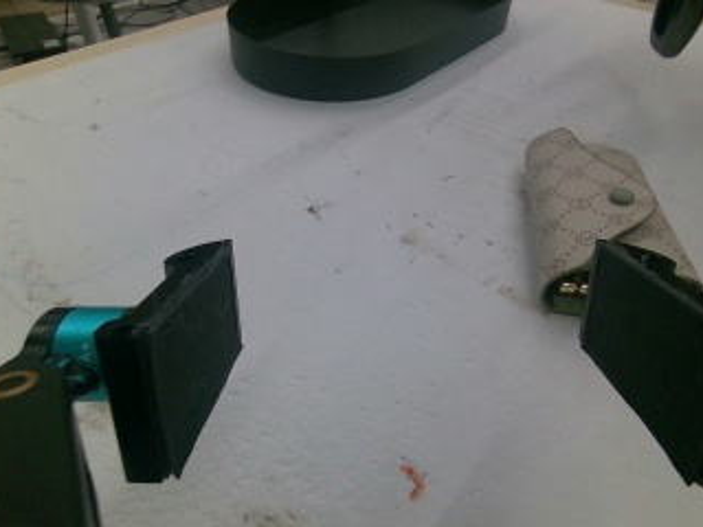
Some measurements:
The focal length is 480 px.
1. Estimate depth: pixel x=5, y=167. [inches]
Approximately 10.2 in.
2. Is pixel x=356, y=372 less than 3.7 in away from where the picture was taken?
No.
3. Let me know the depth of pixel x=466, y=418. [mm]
About 163 mm from the camera.
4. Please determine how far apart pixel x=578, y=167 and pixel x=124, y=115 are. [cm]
Straight line: 26.9 cm.
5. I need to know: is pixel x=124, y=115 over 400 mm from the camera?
No.
